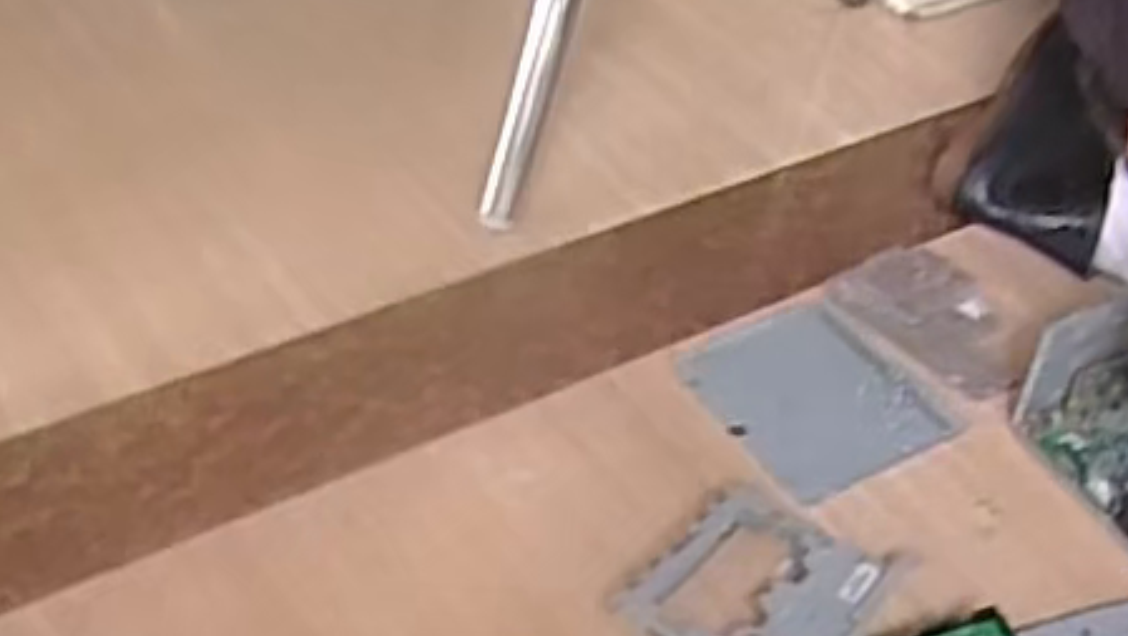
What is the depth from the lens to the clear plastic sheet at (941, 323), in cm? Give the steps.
Edges: (844, 272), (1012, 391)
Actual size across the view ≈ 16.6 cm
Size in the image = sqrt((1012 - 844)^2 + (391 - 272)^2) = 206 px
Focal length ≈ 1530 px
Distance from the camera = focal length * actual size / size in the image = 1530 * 16.6 / 206 = 123.3 cm
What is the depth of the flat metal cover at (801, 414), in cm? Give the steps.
Edges: (680, 359), (956, 430)
Actual size across the view ≈ 21.4 cm
Size in the image = sqrt((956 - 680)^2 + (430 - 359)^2) = 285 px
Distance from the camera = focal length * actual size / size in the image = 1530 * 21.4 / 285 = 114.9 cm
